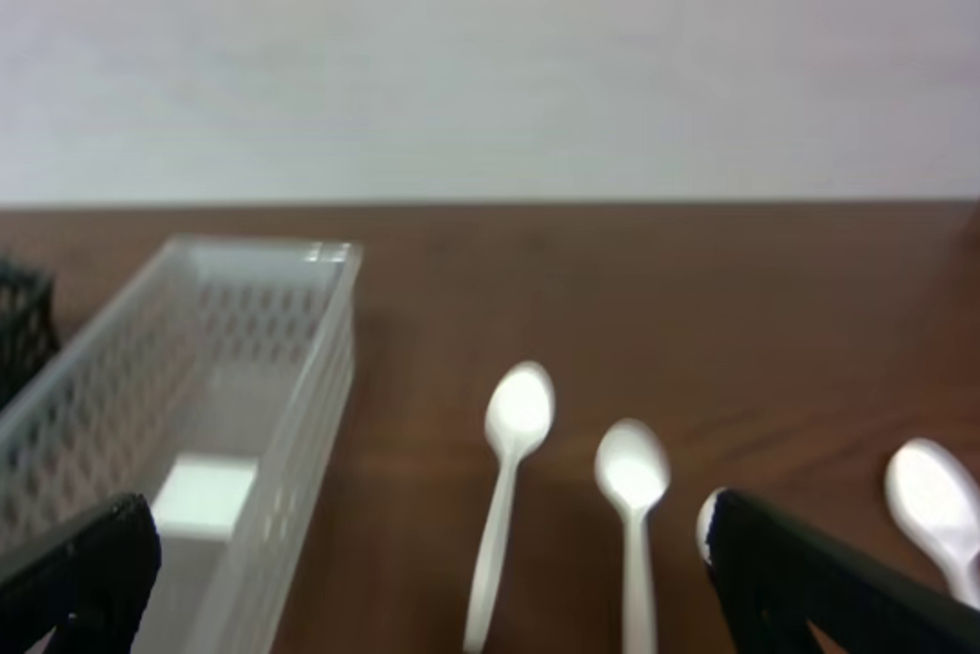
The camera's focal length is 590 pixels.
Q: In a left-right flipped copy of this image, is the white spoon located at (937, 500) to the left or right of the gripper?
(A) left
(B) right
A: (A)
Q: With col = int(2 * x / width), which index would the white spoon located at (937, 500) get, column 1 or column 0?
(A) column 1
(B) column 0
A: (A)
